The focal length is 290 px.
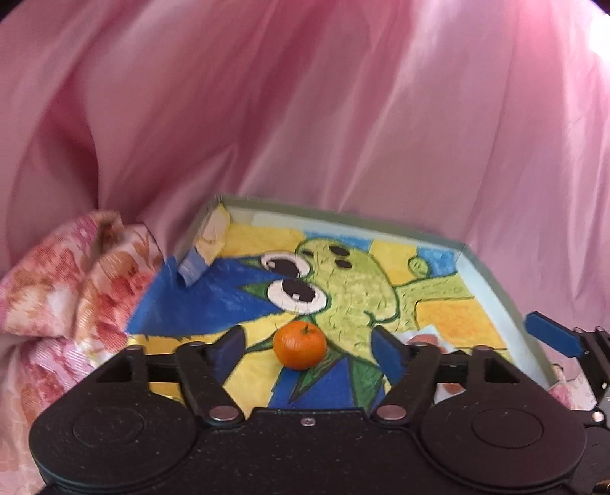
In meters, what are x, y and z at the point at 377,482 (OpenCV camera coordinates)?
(0.012, 0.039, 0.039)

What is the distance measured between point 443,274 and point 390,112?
0.209m

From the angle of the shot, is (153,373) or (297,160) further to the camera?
(297,160)

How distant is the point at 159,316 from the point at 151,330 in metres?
0.015

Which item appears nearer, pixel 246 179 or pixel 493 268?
pixel 246 179

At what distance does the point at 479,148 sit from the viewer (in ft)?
0.903

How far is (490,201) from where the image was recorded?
35.6cm

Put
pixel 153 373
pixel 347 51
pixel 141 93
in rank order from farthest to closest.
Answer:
pixel 347 51, pixel 141 93, pixel 153 373

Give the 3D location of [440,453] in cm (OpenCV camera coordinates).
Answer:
(2.6, 3.8, 4.3)

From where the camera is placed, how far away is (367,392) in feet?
0.608

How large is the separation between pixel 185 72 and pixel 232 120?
0.125 metres

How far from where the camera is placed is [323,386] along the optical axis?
0.602 feet

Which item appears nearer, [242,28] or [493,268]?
[242,28]

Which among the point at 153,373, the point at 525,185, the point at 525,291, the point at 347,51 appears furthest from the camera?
the point at 525,291

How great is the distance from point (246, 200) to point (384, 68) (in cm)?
22.0

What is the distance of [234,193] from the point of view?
31.9 cm

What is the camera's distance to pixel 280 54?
0.954ft

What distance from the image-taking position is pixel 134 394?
58 millimetres

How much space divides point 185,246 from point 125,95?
143 mm

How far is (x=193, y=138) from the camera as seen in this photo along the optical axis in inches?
11.16

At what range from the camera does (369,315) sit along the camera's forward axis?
251 mm

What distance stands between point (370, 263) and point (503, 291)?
0.170m

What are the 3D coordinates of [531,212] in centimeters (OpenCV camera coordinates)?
(36.7, -8.4, 35.6)
